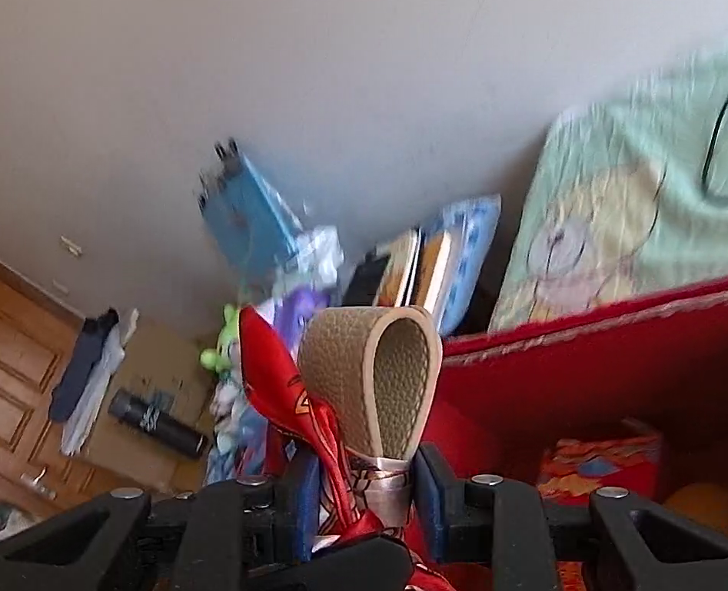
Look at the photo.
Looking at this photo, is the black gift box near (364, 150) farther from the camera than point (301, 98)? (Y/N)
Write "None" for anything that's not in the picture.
None

distance camera point (276, 381)
[mm]
Approx. 144 millimeters

